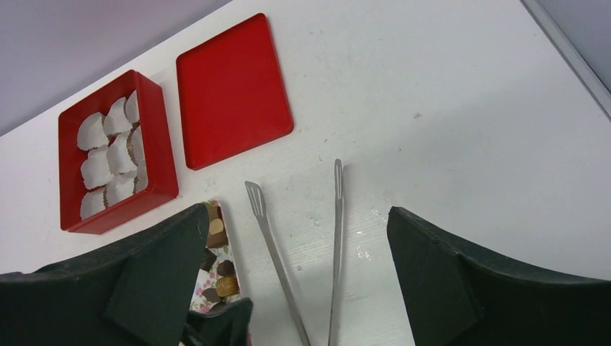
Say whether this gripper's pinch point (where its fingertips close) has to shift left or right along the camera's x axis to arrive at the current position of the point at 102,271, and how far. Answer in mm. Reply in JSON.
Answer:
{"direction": "left", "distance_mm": 44}

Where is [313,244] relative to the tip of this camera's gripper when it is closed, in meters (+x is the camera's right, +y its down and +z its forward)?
(0.017, 0.079, 0.278)

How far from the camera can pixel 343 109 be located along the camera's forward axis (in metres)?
0.465

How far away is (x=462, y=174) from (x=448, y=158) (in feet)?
0.082

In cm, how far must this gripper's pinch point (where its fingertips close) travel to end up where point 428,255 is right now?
6.6

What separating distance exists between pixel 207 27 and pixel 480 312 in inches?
26.48

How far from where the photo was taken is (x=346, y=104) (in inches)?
18.31

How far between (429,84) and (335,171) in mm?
176

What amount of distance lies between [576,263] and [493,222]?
0.083m

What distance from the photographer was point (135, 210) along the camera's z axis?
52.4 cm

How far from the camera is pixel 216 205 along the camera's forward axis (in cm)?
48.5

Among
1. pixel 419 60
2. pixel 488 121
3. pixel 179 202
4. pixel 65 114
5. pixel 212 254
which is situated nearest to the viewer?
pixel 488 121

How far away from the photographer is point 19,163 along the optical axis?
721 mm

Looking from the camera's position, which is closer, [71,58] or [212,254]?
[212,254]

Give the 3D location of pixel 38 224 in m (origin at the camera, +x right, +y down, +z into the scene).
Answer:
(-0.551, 0.108, 0.643)

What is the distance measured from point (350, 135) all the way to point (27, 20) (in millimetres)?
607

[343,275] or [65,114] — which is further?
[65,114]

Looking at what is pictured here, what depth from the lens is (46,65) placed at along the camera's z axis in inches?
25.31

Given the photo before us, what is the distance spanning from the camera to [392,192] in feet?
1.339

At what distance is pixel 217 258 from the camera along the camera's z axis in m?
0.470

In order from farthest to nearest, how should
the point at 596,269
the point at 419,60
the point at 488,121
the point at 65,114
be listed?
the point at 65,114
the point at 419,60
the point at 488,121
the point at 596,269

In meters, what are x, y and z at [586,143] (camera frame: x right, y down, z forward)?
(0.318, -0.032, 0.347)

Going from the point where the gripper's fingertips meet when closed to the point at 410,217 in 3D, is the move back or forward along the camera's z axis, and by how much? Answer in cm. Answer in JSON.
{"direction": "back", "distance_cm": 2.7}

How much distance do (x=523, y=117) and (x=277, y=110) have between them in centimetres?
33.5

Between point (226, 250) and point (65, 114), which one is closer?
point (226, 250)

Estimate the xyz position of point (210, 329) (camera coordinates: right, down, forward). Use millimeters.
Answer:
(-73, 125, 246)

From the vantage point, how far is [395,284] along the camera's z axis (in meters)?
0.378
